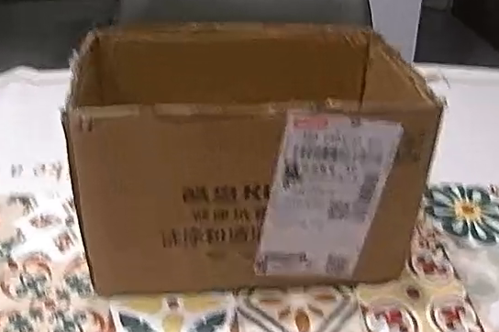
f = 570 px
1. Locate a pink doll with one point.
not visible
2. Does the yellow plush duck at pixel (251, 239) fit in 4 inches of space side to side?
not visible
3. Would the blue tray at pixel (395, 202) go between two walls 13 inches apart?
blue tray not found
